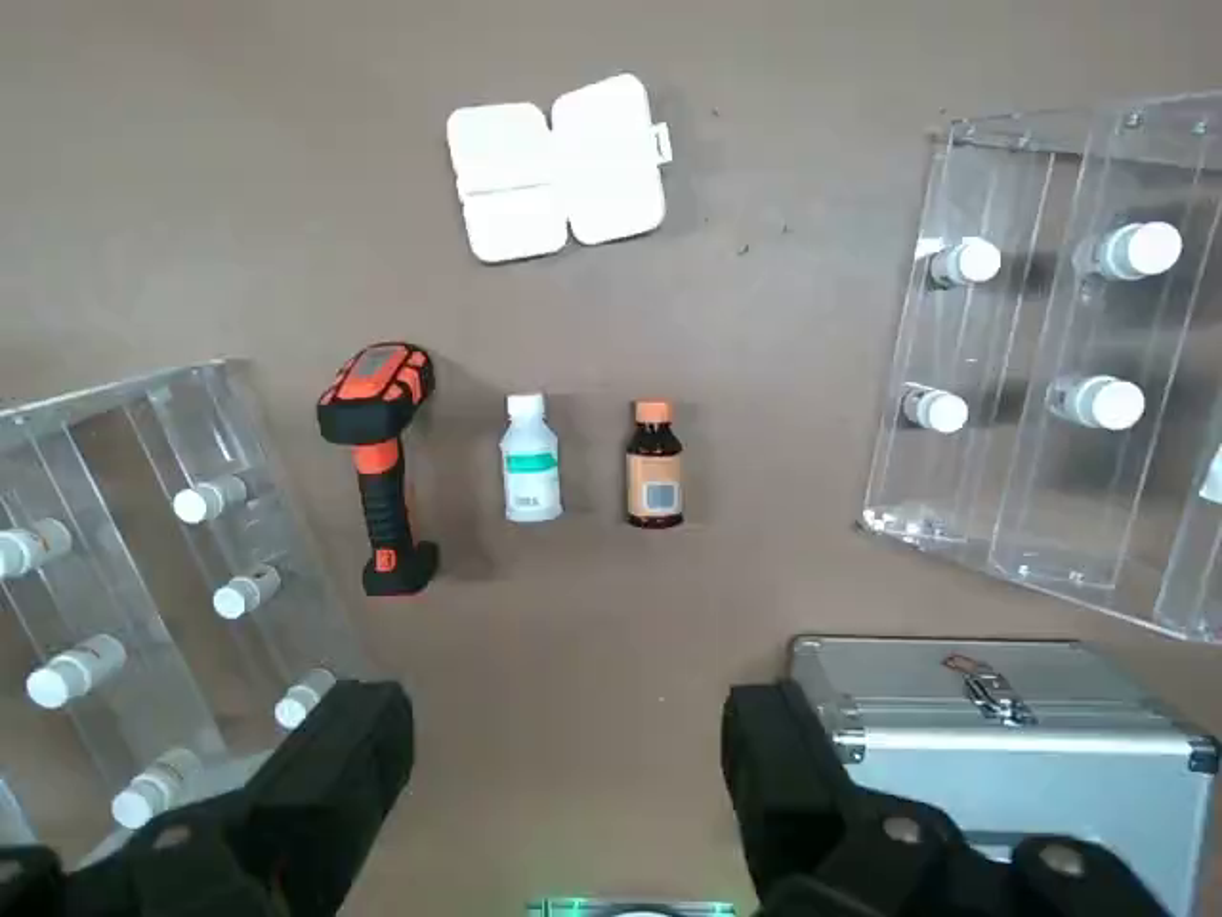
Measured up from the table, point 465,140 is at 2.6 cm.
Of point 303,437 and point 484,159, point 303,437 is lower.
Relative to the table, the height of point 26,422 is 10.9 cm.
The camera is 59.9 cm above the table.
